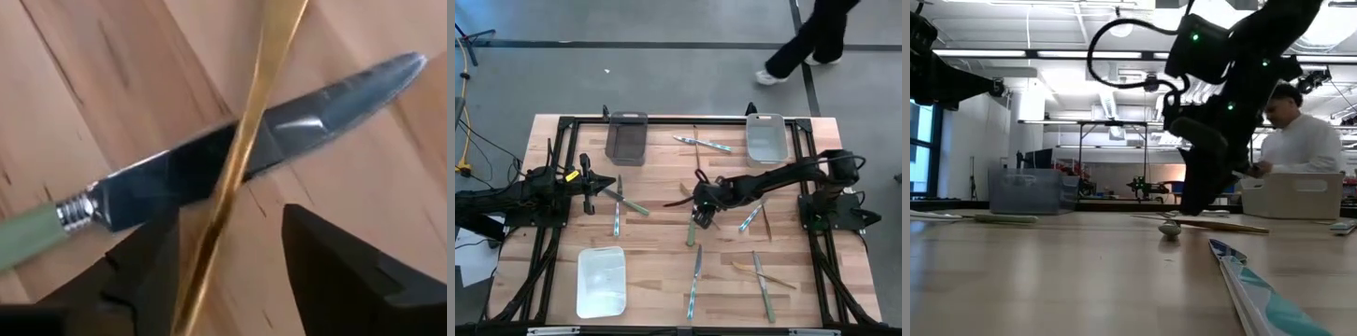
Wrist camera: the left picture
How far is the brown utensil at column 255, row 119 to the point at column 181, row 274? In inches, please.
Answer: Around 2.2in.
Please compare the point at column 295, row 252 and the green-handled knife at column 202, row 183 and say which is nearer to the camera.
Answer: That's the point at column 295, row 252.
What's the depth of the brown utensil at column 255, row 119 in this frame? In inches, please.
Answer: I'd say 5.0in.
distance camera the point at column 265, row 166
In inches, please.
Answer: I'd estimate 5.0in.
